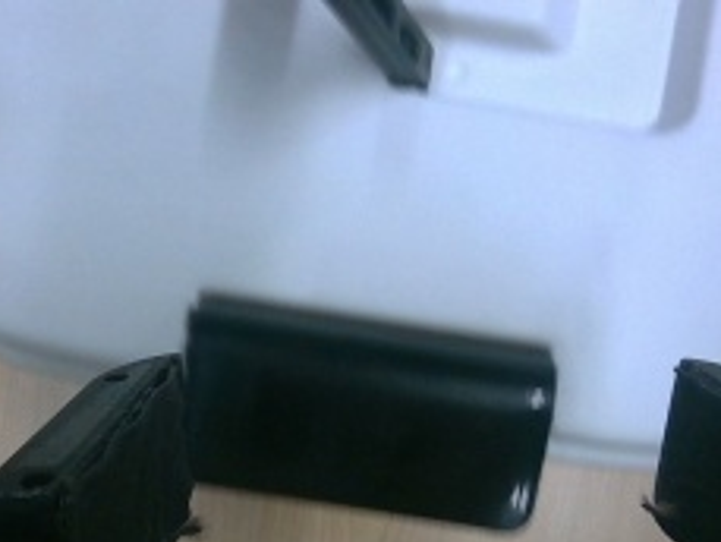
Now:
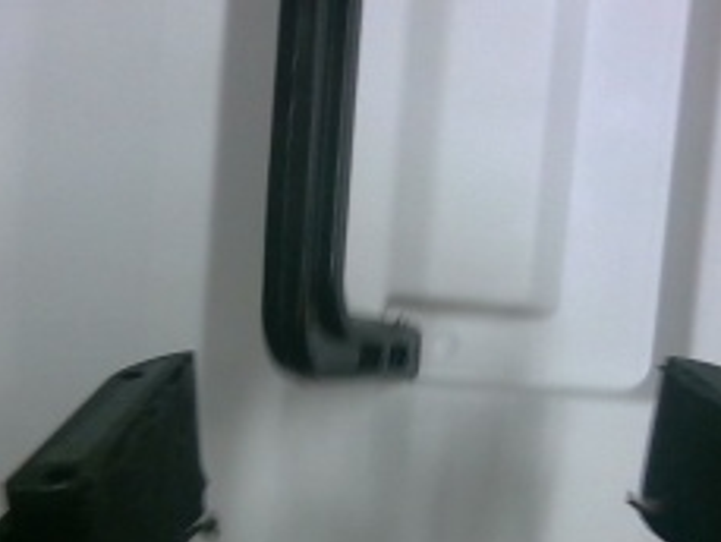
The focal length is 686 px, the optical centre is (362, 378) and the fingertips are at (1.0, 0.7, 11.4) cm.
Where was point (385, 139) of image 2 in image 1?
out of view
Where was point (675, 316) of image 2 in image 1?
[687, 58]
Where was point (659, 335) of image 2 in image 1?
[671, 78]
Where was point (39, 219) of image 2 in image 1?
out of view
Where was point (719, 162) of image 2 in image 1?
out of view
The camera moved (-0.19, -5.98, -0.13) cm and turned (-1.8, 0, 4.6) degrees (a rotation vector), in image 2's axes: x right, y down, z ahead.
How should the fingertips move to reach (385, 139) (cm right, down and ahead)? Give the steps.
In image 1: out of view, so can't triangulate
Estimated depth ≈ 12.9 cm
Right of the camera = (x − centre x) × depth ÷ focal length = (385 − 362) × 12.9 ÷ 686 = 0.4 cm
Down from the camera = (y − centre y) × depth ÷ focal length = (139 − 378) × 12.9 ÷ 686 = -4.5 cm
Offset = (right, down, depth) − fingertips = (0.4, -4.5, 12.9) − (1.0, 0.7, 11.4) = (-0.6, -5.2, 1.5) cm
Would the fingertips close on that exact spot? no
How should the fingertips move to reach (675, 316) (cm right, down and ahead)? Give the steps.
In image 1: (687, 58)
Lens distortion: small
With the camera's turn undone = (687, 58) rotated by (1.8, 0, -4.6) degrees = (664, 6)
Parallax in y = 6 − 316 = -310 px
Pixels from centre = 6 − 378 = -372 px
Depth = (focal length × move down − pixels from centre × move ahead) ÷ parallax = (686 × (-5.98) − (-372) × (-0.13)) ÷ (-310) = (-4102.28 − 48.36) ÷ (-310) = -4150.64 ÷ (-310) = 13.4 cm
Right of the camera = (x − centre x) × depth ÷ focal length = (675 − 362) × 13.4 ÷ 686 = 6.1 cm
Down from the camera = (y − centre y) × depth ÷ focal length = (316 − 378) × 13.4 ÷ 686 = -1.2 cm
Offset = (right, down, depth) − fingertips = (6.1, -1.2, 13.4) − (1.0, 0.7, 11.4) = (5.1, -1.9, 2.0) cm
Would the fingertips close on that exact spot? no
